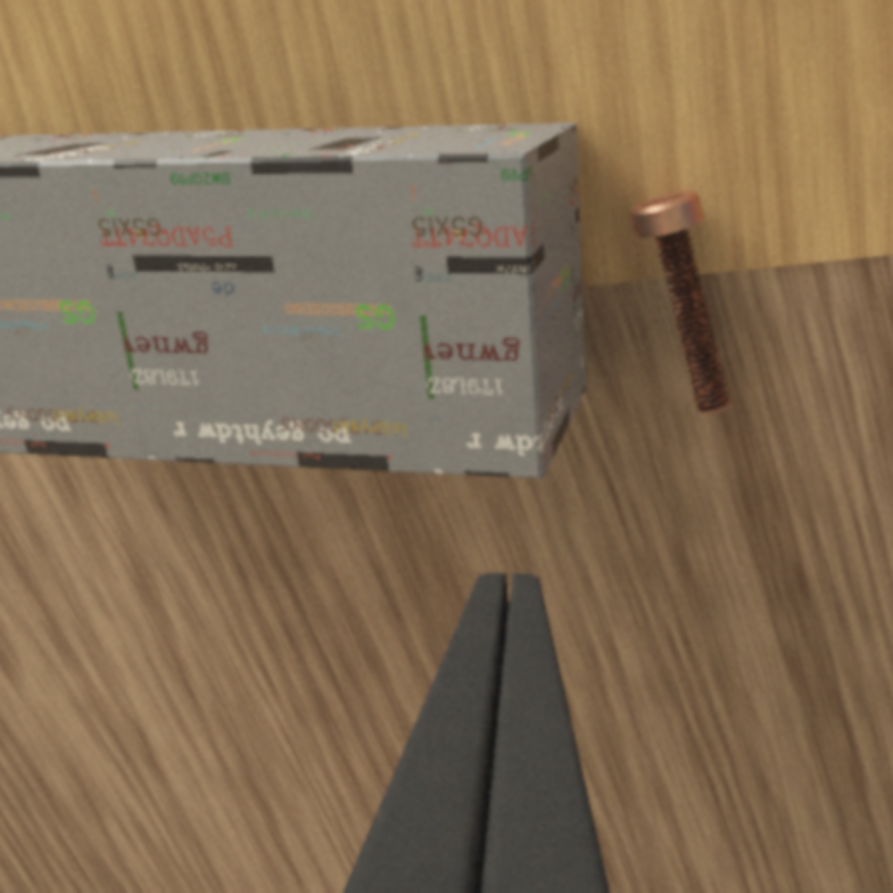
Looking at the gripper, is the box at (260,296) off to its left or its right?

Left.

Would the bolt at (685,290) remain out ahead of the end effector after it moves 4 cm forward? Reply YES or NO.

YES.

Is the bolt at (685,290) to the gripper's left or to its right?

Right.

